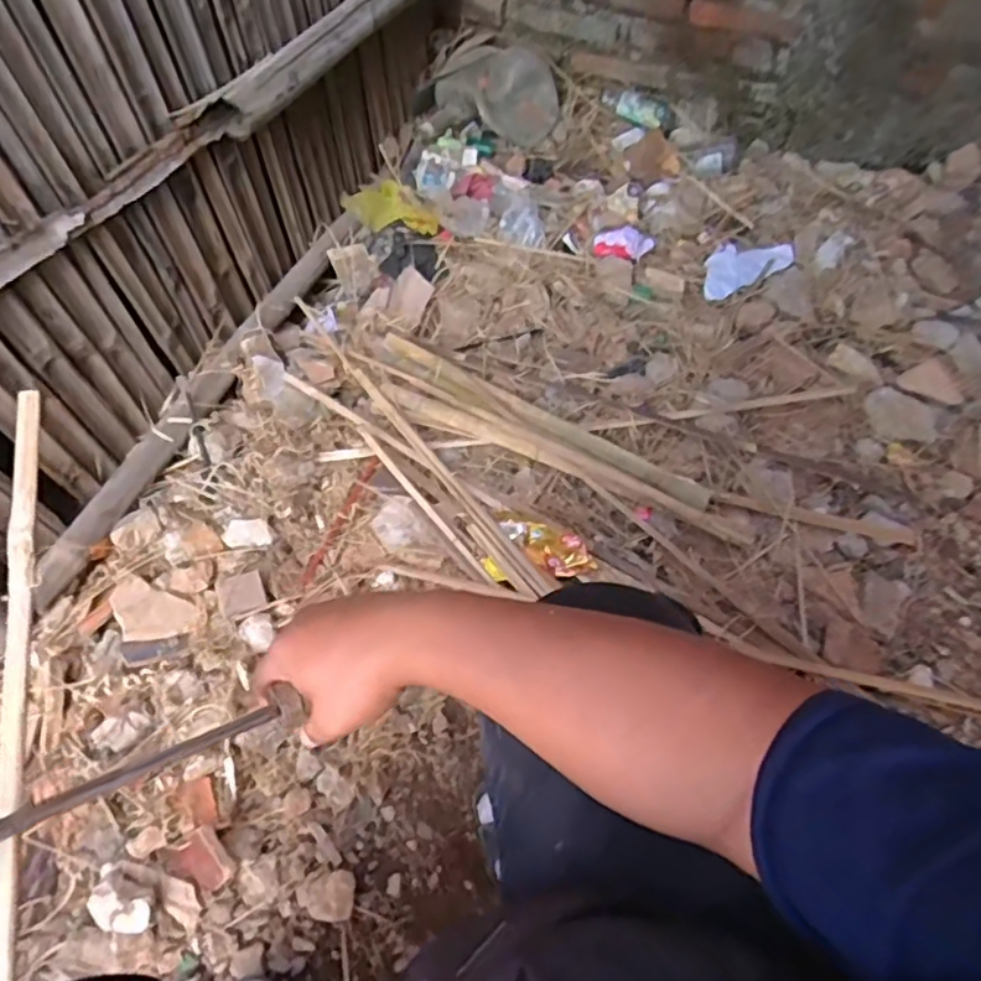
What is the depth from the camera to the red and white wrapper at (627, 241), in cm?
126.1
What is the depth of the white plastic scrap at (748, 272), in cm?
124.5
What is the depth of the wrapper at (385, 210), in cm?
132.4
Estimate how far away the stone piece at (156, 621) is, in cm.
85.1
